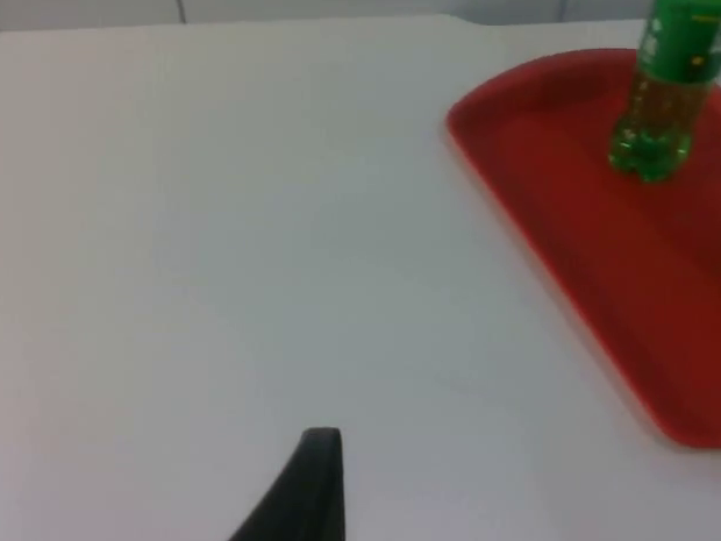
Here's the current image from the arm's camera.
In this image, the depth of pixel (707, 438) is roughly 427 mm.
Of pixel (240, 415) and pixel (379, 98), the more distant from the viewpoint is pixel (379, 98).
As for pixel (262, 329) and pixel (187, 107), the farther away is pixel (187, 107).
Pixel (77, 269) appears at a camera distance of 517 mm.
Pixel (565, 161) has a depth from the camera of 602 mm.
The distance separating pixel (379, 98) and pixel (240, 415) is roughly 344 mm.
